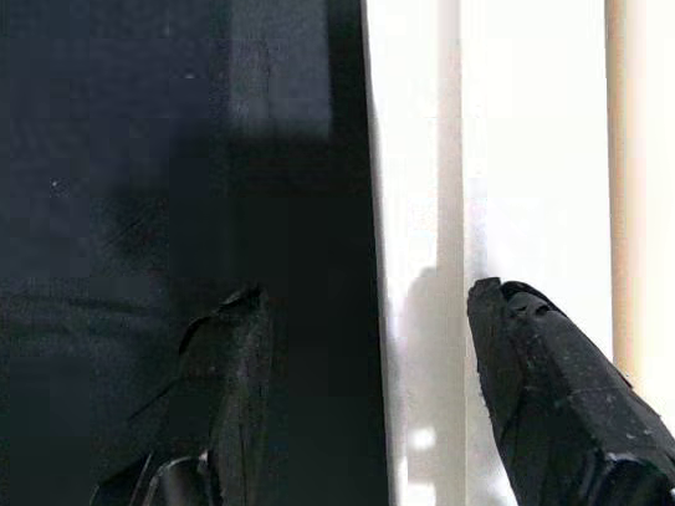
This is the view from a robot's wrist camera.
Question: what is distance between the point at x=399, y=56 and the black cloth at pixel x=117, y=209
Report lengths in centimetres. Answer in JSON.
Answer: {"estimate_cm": 8}

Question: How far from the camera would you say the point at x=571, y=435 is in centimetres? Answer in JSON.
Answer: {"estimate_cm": 6}

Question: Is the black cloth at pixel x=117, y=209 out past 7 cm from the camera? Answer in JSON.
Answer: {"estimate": true}

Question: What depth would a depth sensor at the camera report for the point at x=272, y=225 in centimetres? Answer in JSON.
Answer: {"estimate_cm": 14}

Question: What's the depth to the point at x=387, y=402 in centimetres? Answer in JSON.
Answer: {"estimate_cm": 12}

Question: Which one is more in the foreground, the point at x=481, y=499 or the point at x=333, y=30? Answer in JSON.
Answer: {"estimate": "point at x=481, y=499"}

